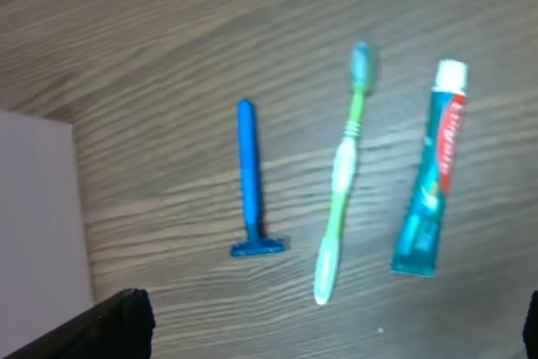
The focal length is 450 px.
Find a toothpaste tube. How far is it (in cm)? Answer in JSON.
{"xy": [413, 260], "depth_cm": 29.7}
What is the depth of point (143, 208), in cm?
35.2
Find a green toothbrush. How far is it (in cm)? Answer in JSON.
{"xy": [361, 66], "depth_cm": 31.7}
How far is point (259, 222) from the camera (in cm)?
32.6
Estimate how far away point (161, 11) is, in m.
0.368
